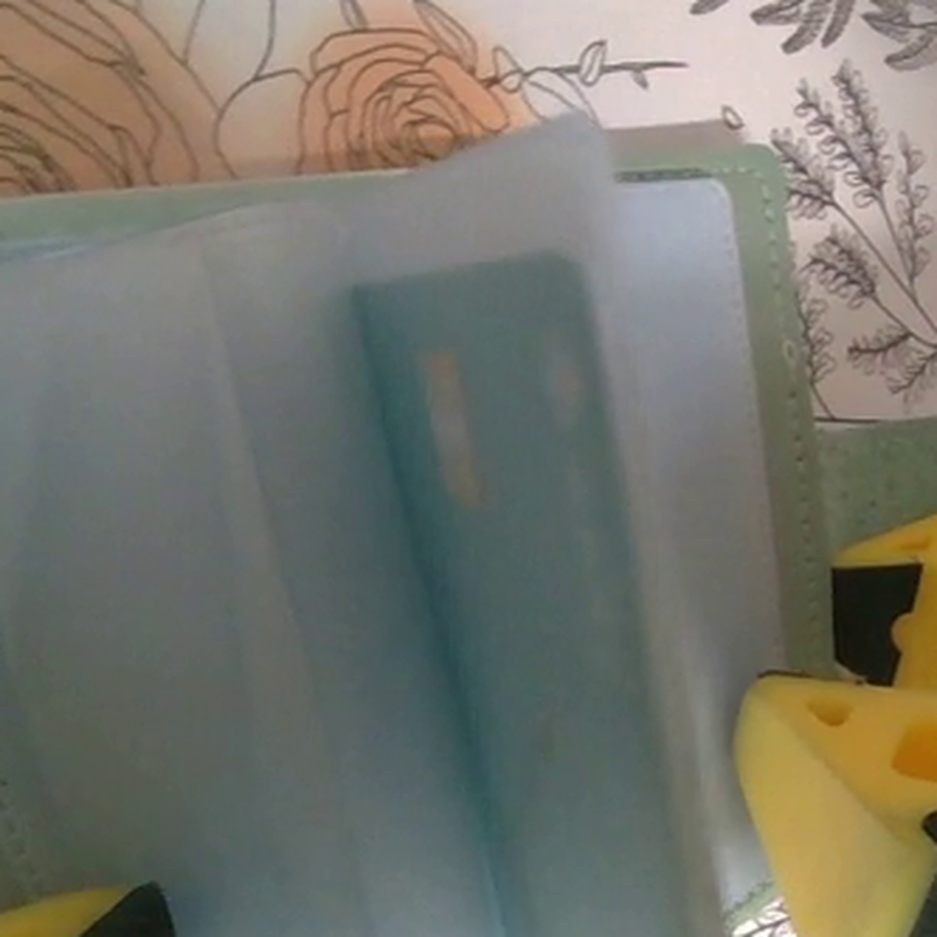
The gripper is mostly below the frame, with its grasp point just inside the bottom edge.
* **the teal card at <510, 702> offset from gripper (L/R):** 0.3 inches left
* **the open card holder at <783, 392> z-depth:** 6.0 inches
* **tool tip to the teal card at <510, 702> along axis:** 1.1 inches
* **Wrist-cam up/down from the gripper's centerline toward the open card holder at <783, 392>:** up
